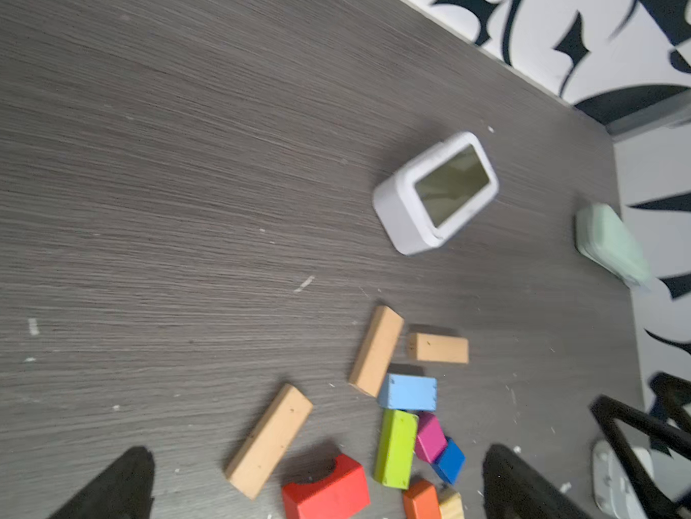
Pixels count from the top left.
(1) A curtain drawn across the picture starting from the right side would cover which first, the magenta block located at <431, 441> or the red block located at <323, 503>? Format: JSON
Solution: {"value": "the magenta block"}
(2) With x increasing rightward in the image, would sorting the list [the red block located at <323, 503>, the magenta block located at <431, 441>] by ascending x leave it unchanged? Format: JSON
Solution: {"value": "yes"}
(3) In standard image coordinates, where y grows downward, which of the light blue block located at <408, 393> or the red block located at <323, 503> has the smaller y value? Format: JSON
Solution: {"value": "the light blue block"}
